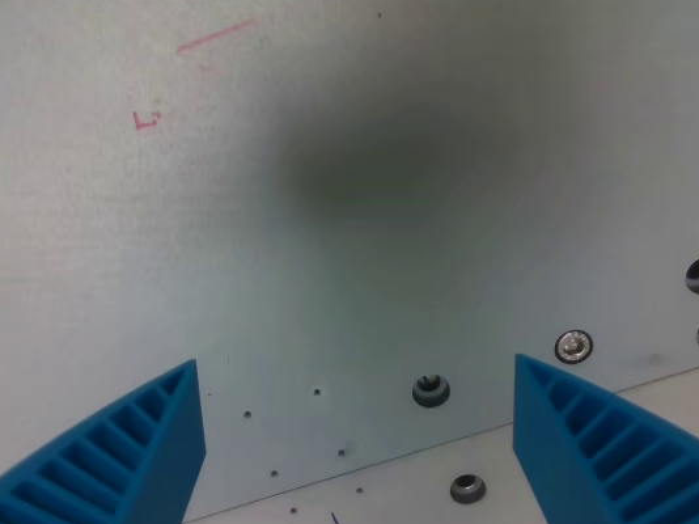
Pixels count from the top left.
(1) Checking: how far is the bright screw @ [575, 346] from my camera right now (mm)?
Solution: 360mm.
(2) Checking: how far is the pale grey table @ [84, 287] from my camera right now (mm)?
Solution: 349mm.
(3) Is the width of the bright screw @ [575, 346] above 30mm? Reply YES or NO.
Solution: NO.
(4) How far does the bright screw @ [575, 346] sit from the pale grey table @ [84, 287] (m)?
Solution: 0.221m.
